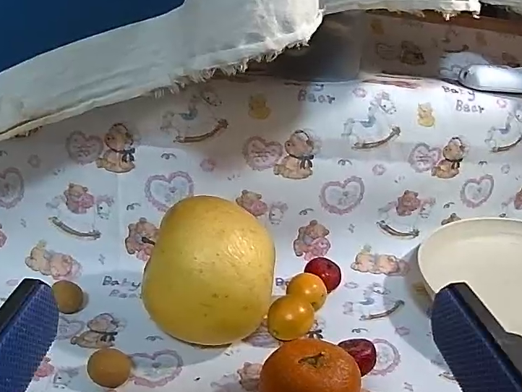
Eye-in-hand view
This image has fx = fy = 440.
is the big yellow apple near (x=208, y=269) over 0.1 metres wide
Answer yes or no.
no

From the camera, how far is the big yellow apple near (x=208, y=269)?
The distance from the camera to the big yellow apple near (x=208, y=269) is 22.4 centimetres.

